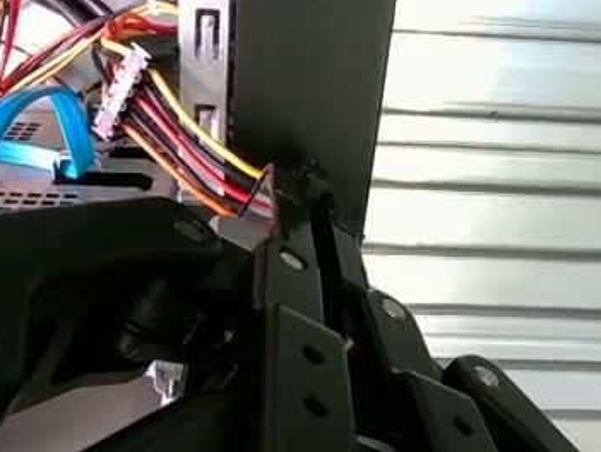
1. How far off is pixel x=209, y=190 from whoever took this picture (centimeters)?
approx. 16.9 centimeters
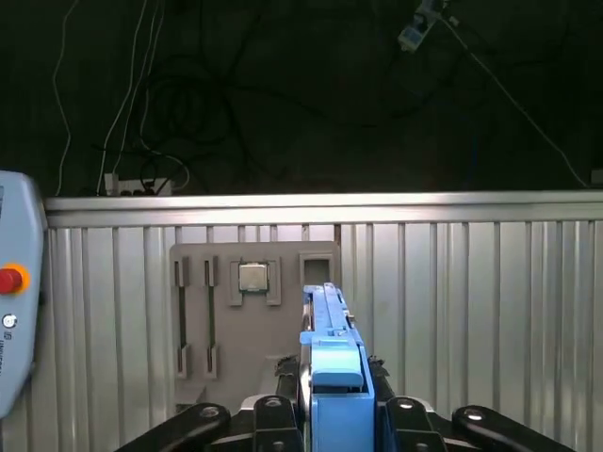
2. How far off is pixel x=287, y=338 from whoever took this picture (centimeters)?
approx. 45.9 centimeters
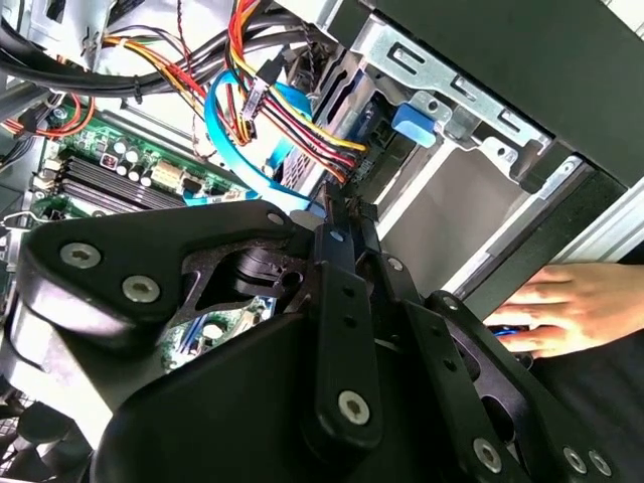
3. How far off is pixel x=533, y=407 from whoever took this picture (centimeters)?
approx. 8.9 centimeters
